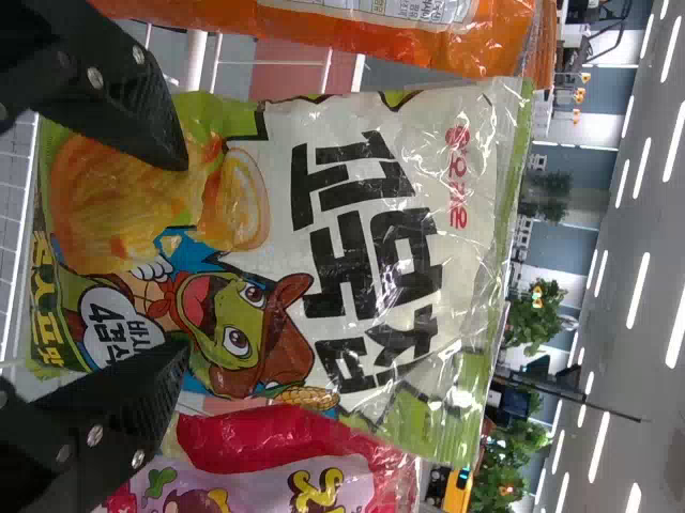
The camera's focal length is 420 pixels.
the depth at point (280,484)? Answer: approximately 19.3 cm
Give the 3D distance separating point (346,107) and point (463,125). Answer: approximately 4.8 cm
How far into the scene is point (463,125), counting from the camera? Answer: approximately 16.7 cm
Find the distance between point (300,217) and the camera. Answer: approximately 16.7 cm
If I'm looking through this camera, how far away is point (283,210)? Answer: approximately 16.8 cm
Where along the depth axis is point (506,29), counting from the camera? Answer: approximately 16.5 cm
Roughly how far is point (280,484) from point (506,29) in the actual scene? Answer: approximately 21.9 cm
